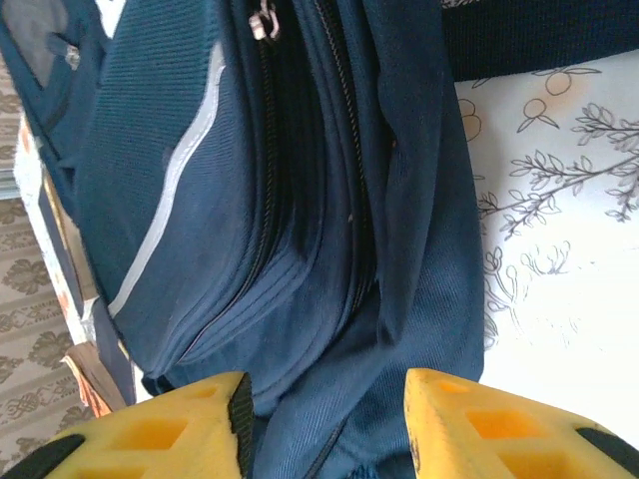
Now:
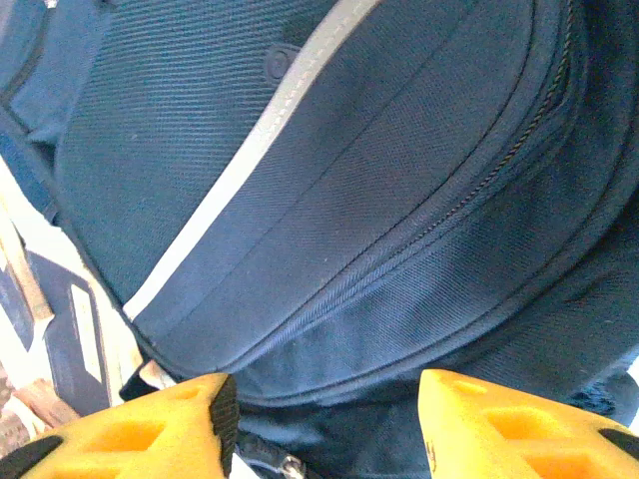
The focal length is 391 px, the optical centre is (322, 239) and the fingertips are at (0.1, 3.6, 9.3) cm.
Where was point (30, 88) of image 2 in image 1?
[60, 128]
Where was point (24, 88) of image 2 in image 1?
[57, 126]
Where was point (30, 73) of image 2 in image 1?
[60, 117]
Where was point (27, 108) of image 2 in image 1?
[58, 142]
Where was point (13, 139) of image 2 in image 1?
[51, 161]
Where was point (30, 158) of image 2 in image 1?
[61, 177]
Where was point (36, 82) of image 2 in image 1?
[64, 125]
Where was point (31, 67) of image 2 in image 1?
[61, 112]
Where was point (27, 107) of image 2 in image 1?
[58, 141]
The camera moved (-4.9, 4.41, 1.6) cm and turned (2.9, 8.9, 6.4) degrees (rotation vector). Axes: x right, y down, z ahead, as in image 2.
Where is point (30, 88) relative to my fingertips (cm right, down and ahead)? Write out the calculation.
Same point in image 1: (60, 128)
Lens distortion: small
With the camera's turn undone = (60, 128) rotated by (-2.9, -8.9, -6.4) degrees = (-47, 173)
Disparity in y = 173 − 88 = 85 px
Pixels from centre = 173 − 239 = -66 px
Depth = (focal length × move down − pixels from centre × move ahead) / disparity = (391 × 4.41 − (-66) × 1.6) / 85 = (1724.31 − (-105.6)) / 85 = 1829.91 / 85 = 21.5 cm
Right of the camera ≈ -16.3 cm
Down from the camera ≈ -8.4 cm
From the fingertips = (right, down, depth) − fingertips = (-16.3, -8.4, 21.5) − (0.1, 3.6, 9.3) = (-16.4, -12.0, 12.2) cm
Between the fingers? no
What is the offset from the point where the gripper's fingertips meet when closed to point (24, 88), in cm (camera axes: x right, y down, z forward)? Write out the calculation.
Same point in image 1: (57, 126)
Lens distortion: small
With the camera's turn undone = (57, 126) rotated by (-2.9, -8.9, -6.4) degrees = (-51, 171)
Disparity in y = 171 − 88 = 83 px
Pixels from centre = 171 − 239 = -68 px
Depth = (focal length × move down − pixels from centre × move ahead) / disparity = (391 × 4.41 − (-68) × 1.6) / 83 = (1724.31 − (-108.8)) / 83 = 1833.11 / 83 = 22.1 cm
Right of the camera ≈ -17.1 cm
Down from the camera ≈ -8.6 cm
From the fingertips = (right, down, depth) − fingertips = (-17.1, -8.6, 22.1) − (0.1, 3.6, 9.3) = (-17.2, -12.2, 12.8) cm
Between the fingers? no
